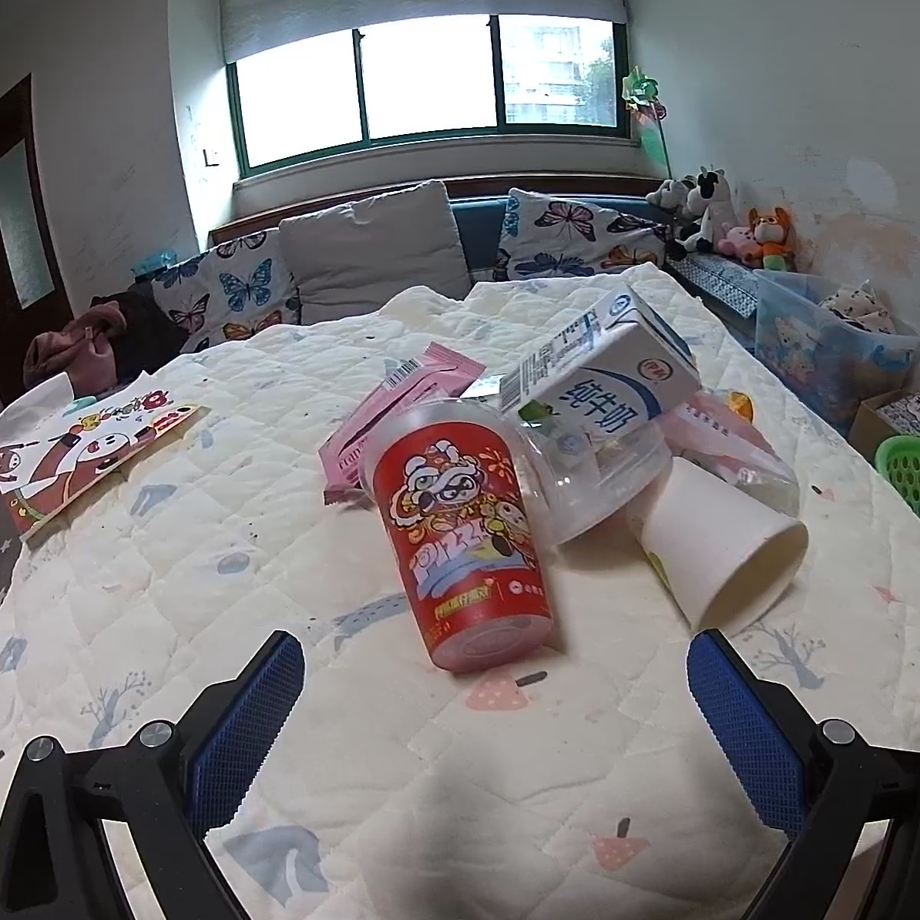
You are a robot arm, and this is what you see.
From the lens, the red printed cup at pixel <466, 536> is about 7.7 inches away.
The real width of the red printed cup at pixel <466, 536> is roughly 2.5 inches.
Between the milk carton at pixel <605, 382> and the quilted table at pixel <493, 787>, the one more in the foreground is the quilted table.
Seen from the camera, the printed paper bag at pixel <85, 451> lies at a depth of 15.1 inches.
